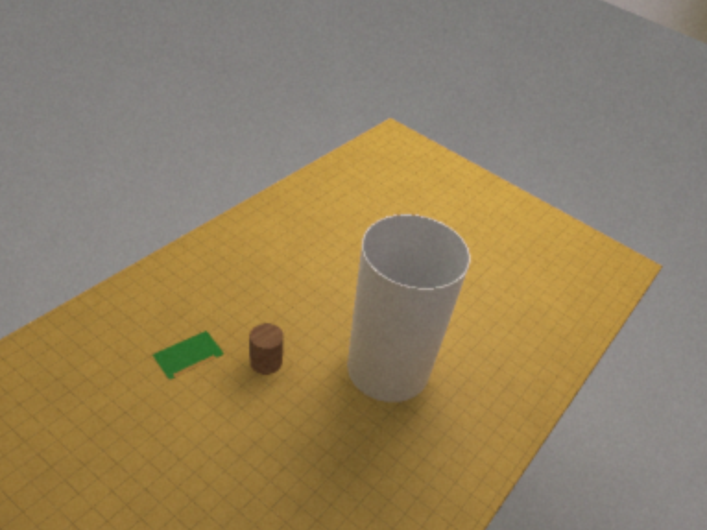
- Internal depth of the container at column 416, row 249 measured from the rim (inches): 9.4 inches
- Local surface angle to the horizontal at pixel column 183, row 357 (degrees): 0 deg
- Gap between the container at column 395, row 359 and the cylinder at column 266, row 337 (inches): 3.7 inches
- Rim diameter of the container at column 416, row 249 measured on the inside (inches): 5.3 inches
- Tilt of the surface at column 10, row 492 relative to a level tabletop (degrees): 0 deg
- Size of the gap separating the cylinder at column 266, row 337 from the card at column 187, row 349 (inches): 1.6 inches
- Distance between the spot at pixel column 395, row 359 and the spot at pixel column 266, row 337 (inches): 7.5 inches
